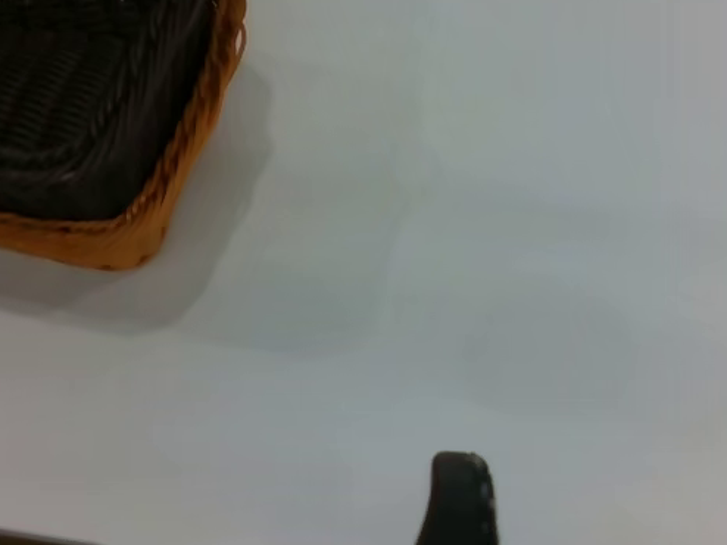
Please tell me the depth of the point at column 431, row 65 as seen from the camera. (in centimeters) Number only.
57.3

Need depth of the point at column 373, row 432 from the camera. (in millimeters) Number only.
466

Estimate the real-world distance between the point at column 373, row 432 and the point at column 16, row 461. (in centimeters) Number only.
18.1

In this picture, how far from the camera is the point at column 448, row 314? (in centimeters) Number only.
49.6

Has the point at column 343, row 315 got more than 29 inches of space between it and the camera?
No

